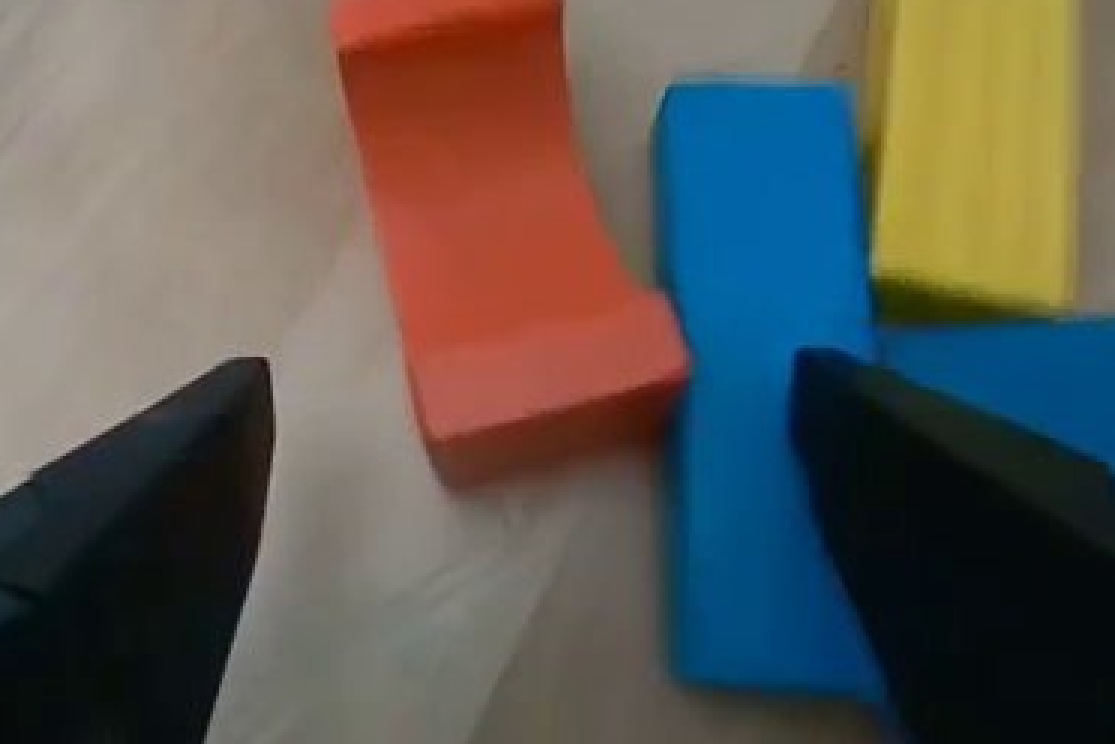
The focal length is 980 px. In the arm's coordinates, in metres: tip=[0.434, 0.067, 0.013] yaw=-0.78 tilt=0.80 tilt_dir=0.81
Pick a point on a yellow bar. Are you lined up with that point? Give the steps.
Yellow bar: pixel (978, 70)
Going straight down, the gripper lands at: (522, 416)
Offset right in the picture ≈ 0.065 m
Offset up in the picture ≈ 0.048 m
Picture right, in the arm's axes = (cos(yaw), sin(yaw)) = (cos(-0.78), sin(-0.78)) = (0.711, -0.703)
Picture up, in the arm's axes = (-sin(yaw), cos(yaw)) = (0.703, 0.711)
Move = offset right · picture right + offset up · picture up = 0.065 · (0.711, -0.703) + 0.048 · (0.703, 0.711) = (0.080, -0.012) m
Goal = tip + move = (0.434, 0.067) + (0.080, -0.012) = (0.514, 0.055) m
Length of the move = √(0.080² + (-0.012)²) = 0.081 m
Lined up (within 0.02 m)? 0.081 ≥ 0.02, so no
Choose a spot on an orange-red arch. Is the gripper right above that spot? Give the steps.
Orange-red arch: pixel (496, 217)
Going straight down, the gripper lands at: (522, 416)
Offset right in the picture ≈ -0.002 m
Offset up in the picture ≈ 0.028 m
Picture right, in the arm's axes = (cos(yaw), sin(yaw)) = (cos(-0.78), sin(-0.78)) = (0.711, -0.703)
Picture up, in the arm's axes = (-sin(yaw), cos(yaw)) = (0.703, 0.711)
Move = offset right · picture right + offset up · picture up = -0.002 · (0.711, -0.703) + 0.028 · (0.703, 0.711) = (0.018, 0.021) m
Goal = tip + move = (0.434, 0.067) + (0.018, 0.021) = (0.452, 0.088) m
Length of the move = √(0.018² + 0.021²) = 0.028 m
Lined up (within 0.02 m)? 0.028 ≥ 0.02, so no
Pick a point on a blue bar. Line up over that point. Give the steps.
Blue bar: pixel (750, 397)
Going straight down, the gripper lands at: (522, 416)
Offset right in the picture ≈ 0.028 m
Offset up in the picture ≈ 0.003 m
Picture right, in the arm's axes = (cos(yaw), sin(yaw)) = (cos(-0.78), sin(-0.78)) = (0.711, -0.703)
Picture up, in the arm's axes = (-sin(yaw), cos(yaw)) = (0.703, 0.711)
Move = offset right · picture right + offset up · picture up = 0.028 · (0.711, -0.703) + 0.003 · (0.703, 0.711) = (0.022, -0.018) m
Goal = tip + move = (0.434, 0.067) + (0.022, -0.018) = (0.456, 0.049) m
Length of the move = √(0.022² + (-0.018)²) = 0.028 m
Lined up already (within 0.02 m)? 0.028 ≥ 0.02, so no
